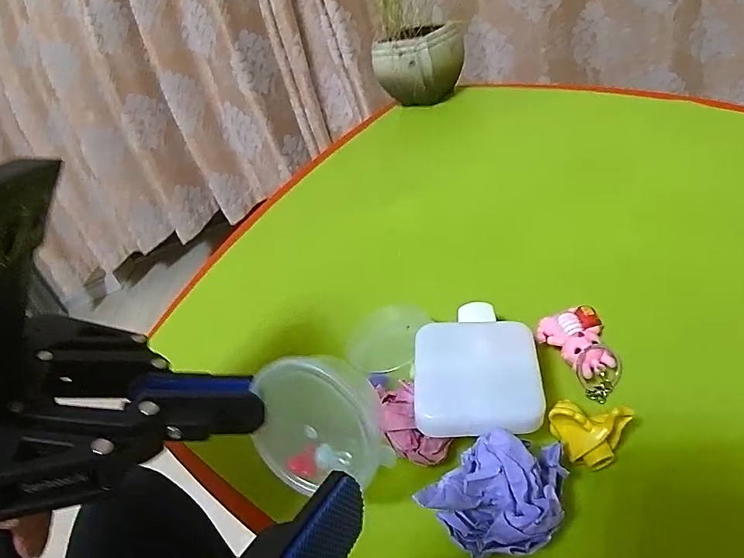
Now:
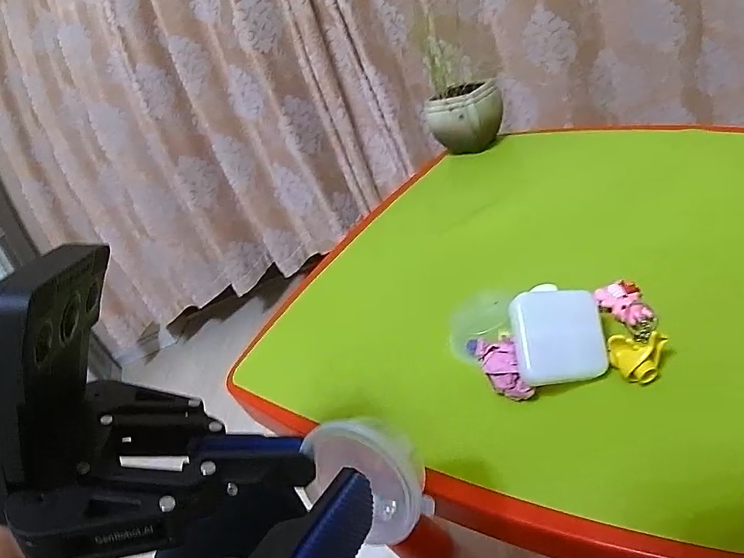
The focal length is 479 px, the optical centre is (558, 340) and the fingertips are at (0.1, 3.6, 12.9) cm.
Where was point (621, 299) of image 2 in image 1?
[574, 339]
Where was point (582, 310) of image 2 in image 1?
[515, 359]
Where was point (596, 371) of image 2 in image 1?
[531, 426]
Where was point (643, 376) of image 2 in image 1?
[595, 463]
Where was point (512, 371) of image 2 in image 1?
[412, 427]
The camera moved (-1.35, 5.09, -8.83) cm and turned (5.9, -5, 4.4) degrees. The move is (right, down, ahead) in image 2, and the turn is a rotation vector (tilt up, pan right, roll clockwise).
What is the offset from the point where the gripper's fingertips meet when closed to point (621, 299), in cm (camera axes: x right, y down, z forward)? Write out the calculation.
In image 1: (574, 339)
Lens distortion: small
Corrected for the turn = (574, 339) rotated by (-5.9, 5, -4.4) degrees = (618, 386)
Disparity in y = 386 − 299 = 87 px
Pixels from centre = 386 − 340 = 46 px
Depth = (focal length × move down − pixels from centre × move ahead) ÷ disparity = (479 × 5.09 − 46 × (-8.83)) ÷ 87 = (2438.11 − (-406.18)) ÷ 87 = 2844.29 ÷ 87 = 32.7 cm
Right of the camera = (x − centre x) × depth ÷ focal length = (621 − 558) × 32.7 ÷ 479 = 4.3 cm
Down from the camera = (y − centre y) × depth ÷ focal length = (299 − 340) × 32.7 ÷ 479 = -2.8 cm
From the fingertips = (right, down, depth) − fingertips = (4.3, -2.8, 32.7) − (0.1, 3.6, 12.9) = (4.2, -6.4, 19.8) cm
Between the fingers? no
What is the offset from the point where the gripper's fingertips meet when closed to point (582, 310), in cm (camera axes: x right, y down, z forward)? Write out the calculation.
In image 1: (515, 359)
Lens distortion: small
Corrected for the turn = (515, 359) rotated by (-5.9, 5, -4.4) degrees = (560, 410)
Disparity in y = 410 − 310 = 100 px
Pixels from centre = 410 − 340 = 70 px
Depth = (focal length × move down − pixels from centre × move ahead) ÷ disparity = (479 × 5.09 − 70 × (-8.83)) ÷ 100 = (2438.11 − (-618.1)) ÷ 100 = 3056.21 ÷ 100 = 30.6 cm
Right of the camera = (x − centre x) × depth ÷ focal length = (582 − 558) × 30.6 ÷ 479 = 1.5 cm
Down from the camera = (y − centre y) × depth ÷ focal length = (310 − 340) × 30.6 ÷ 479 = -1.9 cm
From the fingertips = (right, down, depth) − fingertips = (1.5, -1.9, 30.6) − (0.1, 3.6, 12.9) = (1.4, -5.5, 17.7) cm
Between the fingers? no
